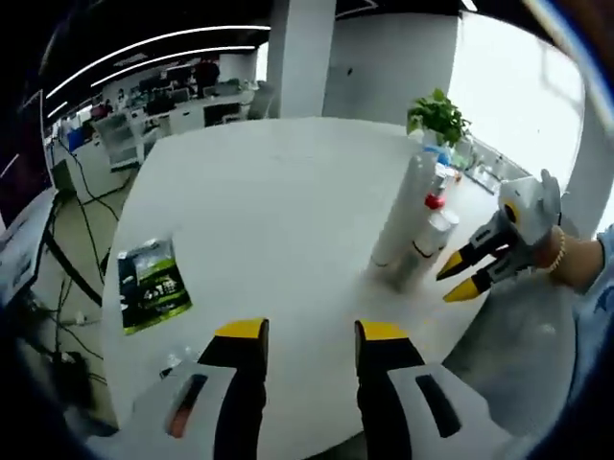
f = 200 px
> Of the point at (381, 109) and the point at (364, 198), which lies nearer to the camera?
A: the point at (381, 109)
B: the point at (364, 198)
B
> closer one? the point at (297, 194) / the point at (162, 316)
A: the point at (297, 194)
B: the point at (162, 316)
B
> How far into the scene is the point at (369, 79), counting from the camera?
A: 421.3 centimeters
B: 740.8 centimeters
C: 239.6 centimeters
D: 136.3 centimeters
C
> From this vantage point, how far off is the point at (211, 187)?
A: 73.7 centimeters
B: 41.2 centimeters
B
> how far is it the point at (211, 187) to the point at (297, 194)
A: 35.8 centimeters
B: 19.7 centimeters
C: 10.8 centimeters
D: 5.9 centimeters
B
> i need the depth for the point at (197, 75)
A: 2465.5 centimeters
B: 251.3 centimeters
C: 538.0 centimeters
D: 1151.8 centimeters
B
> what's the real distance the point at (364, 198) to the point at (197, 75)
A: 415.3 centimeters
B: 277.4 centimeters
A
